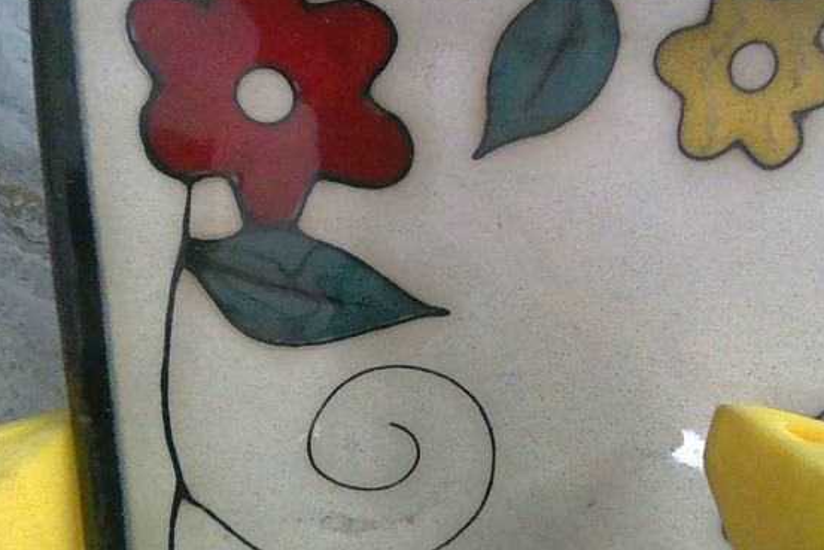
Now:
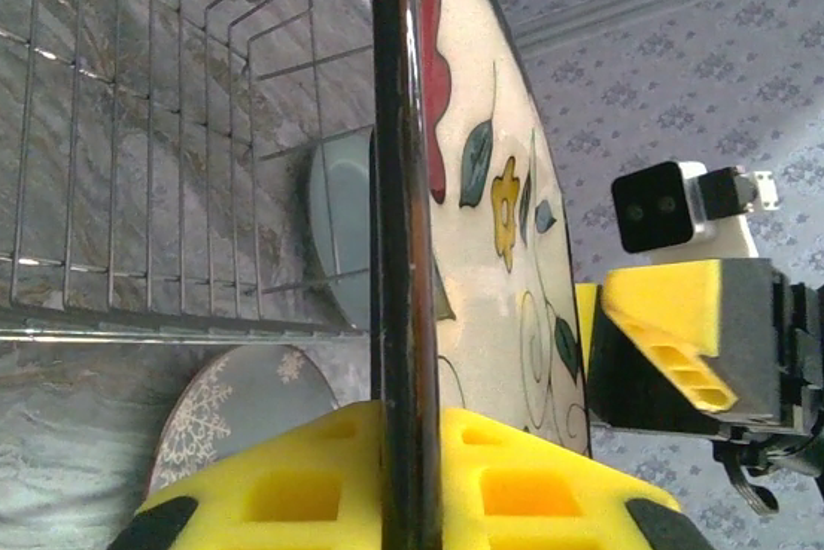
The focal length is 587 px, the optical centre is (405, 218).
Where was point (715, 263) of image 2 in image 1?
moved
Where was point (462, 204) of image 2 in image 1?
moved
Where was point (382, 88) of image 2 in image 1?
moved
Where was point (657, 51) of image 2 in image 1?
out of view
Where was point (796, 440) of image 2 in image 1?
out of view
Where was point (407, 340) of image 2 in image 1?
moved
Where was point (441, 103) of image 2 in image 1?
moved
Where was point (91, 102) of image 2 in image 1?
out of view
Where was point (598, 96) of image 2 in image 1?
out of view
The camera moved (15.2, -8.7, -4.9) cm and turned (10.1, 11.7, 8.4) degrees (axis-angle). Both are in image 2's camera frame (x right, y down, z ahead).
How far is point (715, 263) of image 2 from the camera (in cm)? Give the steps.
Same point in image 1: it moved, so can't triangulate
Estimated depth ≈ 19.8 cm
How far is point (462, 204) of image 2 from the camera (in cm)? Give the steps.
Same point in image 1: it moved, so can't triangulate
Estimated depth ≈ 12.4 cm
